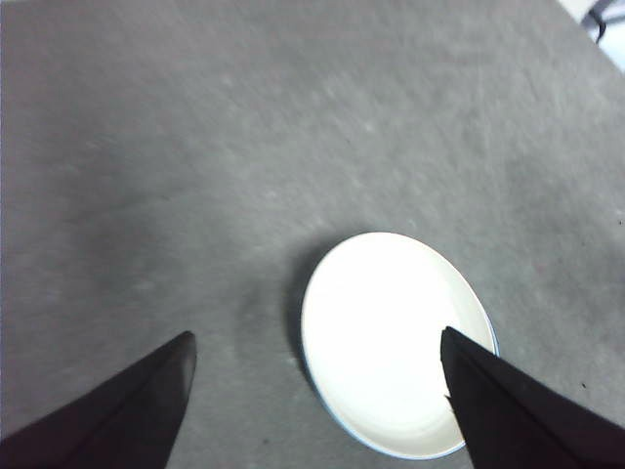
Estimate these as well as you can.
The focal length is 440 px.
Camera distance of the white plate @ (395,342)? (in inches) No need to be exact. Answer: Around 17 in.
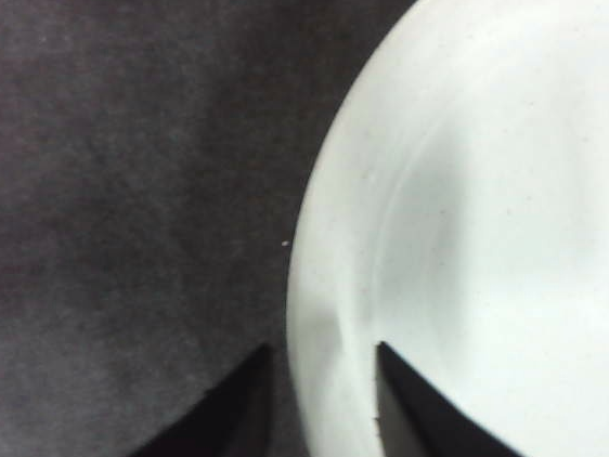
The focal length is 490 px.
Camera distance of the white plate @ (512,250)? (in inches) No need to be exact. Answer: Around 6 in.
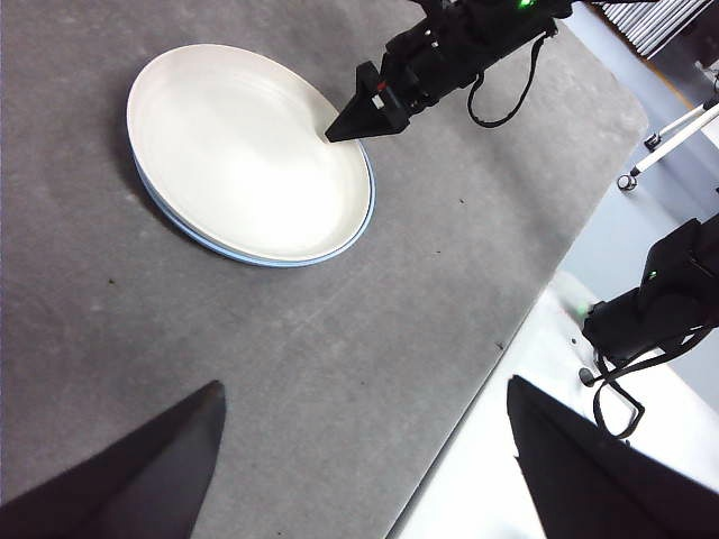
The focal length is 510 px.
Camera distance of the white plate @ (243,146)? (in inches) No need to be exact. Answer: Around 17 in.
